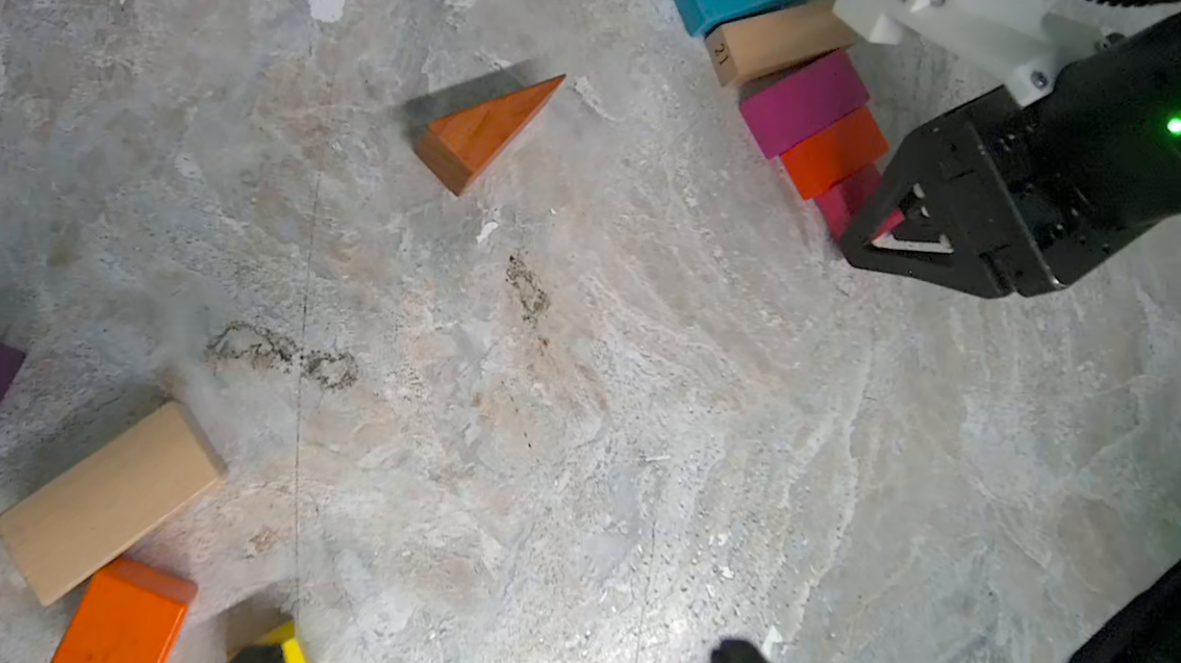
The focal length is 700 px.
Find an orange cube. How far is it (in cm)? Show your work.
Location: (125, 626)
Edges: (78, 610), (170, 652)
Size in pixels = sqrt((170 - 78)^2 + (652 - 610)^2) = 101 px
Actual size ≈ 2.9 cm
Distance from the camera = focal length * actual size / size in pixels = 700 * 2.9 / 101 = 20.1 cm
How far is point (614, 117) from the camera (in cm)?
31.9
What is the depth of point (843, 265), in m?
0.337
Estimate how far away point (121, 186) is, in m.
0.259
